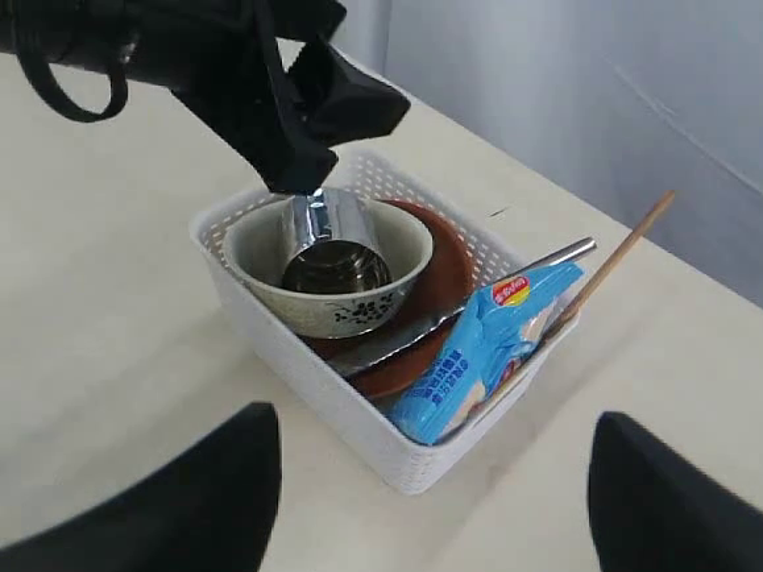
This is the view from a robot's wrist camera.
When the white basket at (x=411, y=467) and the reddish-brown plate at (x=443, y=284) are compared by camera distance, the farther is the reddish-brown plate.
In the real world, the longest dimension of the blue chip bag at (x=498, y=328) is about 11.1 centimeters.
